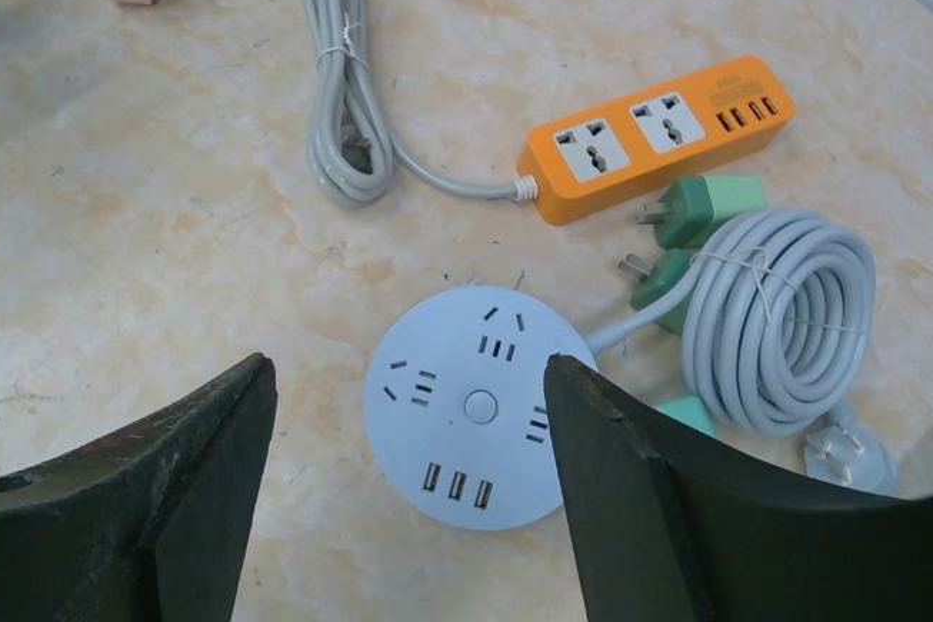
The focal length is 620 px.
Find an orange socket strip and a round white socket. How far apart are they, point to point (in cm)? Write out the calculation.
Orange socket strip: at (617, 150), depth: about 33.9 cm
Round white socket: at (453, 399), depth: about 27.7 cm
Gap in the image plane: about 15.5 cm
Depth gap = 33.9 - 27.7 = 6.2 cm
Straight-line distance = sqrt(gap in the image plane^2 + depth gap^2) = sqrt(15.5^2 + 6.2^2) = 16.7 cm
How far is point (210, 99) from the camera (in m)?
0.377
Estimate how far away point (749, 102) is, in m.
0.354
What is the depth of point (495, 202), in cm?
36.0
